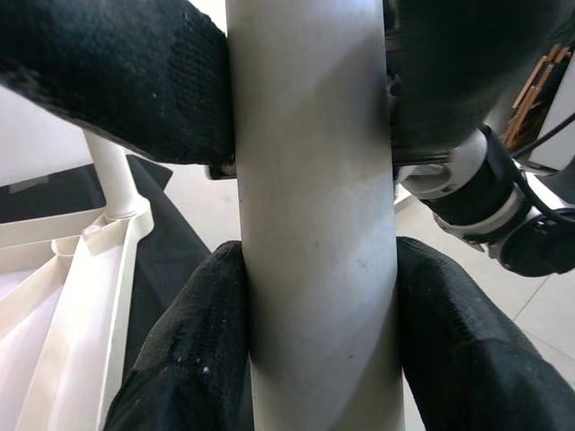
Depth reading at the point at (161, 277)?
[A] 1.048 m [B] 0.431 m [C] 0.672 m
[B]
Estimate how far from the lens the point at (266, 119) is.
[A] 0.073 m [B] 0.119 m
[A]
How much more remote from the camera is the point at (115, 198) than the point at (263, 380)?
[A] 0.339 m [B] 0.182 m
[A]
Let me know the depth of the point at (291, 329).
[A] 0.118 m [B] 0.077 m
[B]
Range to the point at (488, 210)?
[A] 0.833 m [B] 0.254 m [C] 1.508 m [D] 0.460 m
[B]
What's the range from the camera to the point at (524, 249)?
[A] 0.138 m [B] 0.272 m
[B]
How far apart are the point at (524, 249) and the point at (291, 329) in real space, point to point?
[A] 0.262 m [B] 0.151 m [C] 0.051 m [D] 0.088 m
[A]
